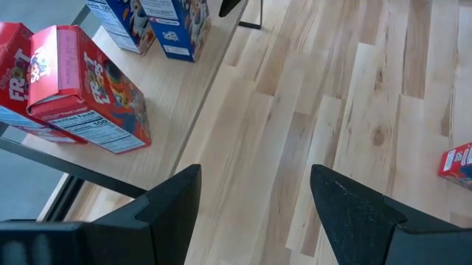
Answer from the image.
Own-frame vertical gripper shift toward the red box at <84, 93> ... up
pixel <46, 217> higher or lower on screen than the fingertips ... lower
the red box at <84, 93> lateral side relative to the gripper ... left
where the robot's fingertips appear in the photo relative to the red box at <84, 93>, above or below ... below
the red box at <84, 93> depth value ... 176 millimetres
